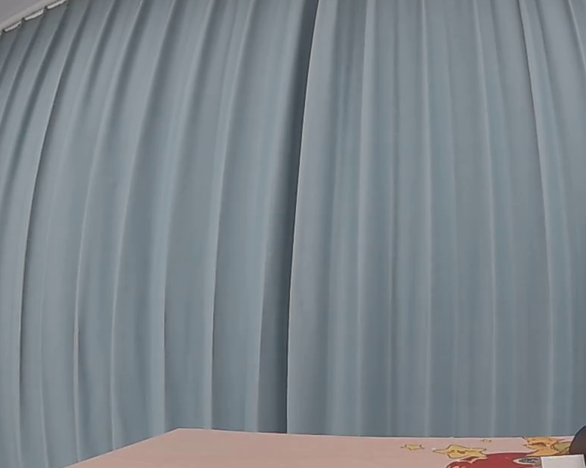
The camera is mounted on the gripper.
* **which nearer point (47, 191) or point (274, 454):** Point (274, 454).
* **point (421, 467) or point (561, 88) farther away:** Point (561, 88).
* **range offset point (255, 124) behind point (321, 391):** 334 mm.
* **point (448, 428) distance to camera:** 995 mm.
